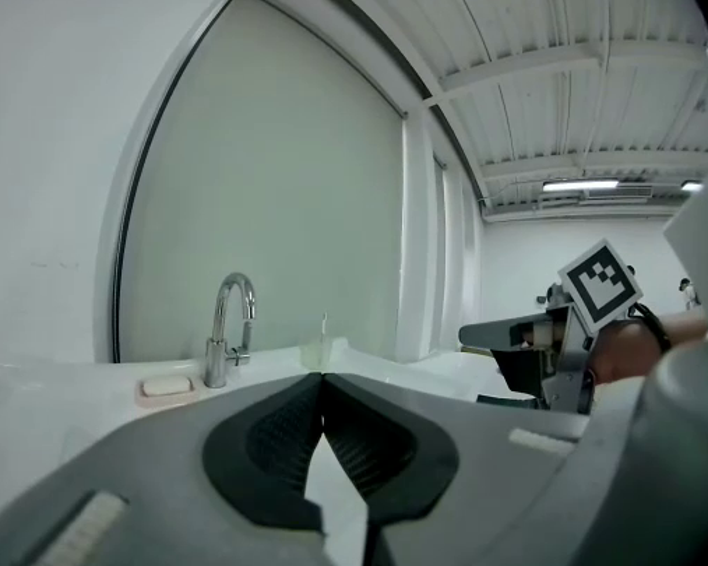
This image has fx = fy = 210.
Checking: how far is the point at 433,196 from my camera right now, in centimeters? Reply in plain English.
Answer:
The image puts the point at 433,196 at a depth of 152.8 cm.
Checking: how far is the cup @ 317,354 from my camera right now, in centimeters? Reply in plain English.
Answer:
The image puts the cup @ 317,354 at a depth of 62.1 cm.
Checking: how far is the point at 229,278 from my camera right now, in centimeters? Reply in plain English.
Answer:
The image puts the point at 229,278 at a depth of 34.7 cm.
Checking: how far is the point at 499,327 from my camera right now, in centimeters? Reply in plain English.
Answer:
The image puts the point at 499,327 at a depth of 20.7 cm.
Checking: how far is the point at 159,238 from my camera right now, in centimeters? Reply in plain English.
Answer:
The image puts the point at 159,238 at a depth of 38.6 cm.
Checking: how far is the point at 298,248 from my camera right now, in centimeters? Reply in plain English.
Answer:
The image puts the point at 298,248 at a depth of 76.6 cm.
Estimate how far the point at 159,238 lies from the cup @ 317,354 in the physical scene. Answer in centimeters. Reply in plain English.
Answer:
The distance from the cup @ 317,354 to the point at 159,238 is 55.0 cm.
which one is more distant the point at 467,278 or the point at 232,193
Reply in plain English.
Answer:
In this photo, of the point at 467,278 and the point at 232,193, the more distant one is the point at 467,278.
